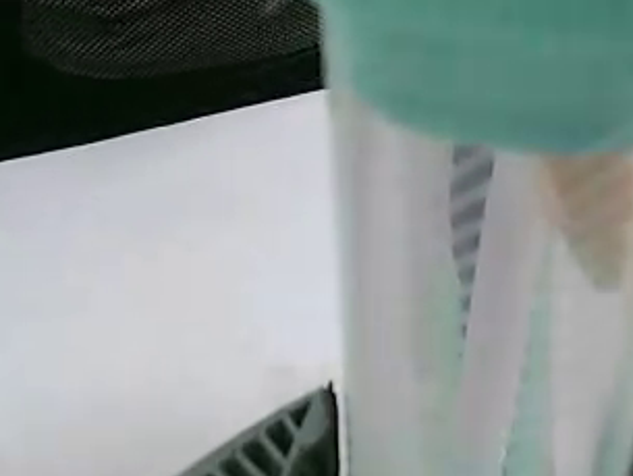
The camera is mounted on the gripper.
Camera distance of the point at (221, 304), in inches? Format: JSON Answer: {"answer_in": 12.5}
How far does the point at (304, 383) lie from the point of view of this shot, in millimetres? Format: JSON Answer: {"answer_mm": 289}
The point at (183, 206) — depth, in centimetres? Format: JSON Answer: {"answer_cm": 35.6}
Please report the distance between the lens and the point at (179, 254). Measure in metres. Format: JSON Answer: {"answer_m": 0.336}
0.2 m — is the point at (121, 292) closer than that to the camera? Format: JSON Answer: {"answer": false}
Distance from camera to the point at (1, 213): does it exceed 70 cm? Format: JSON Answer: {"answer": false}
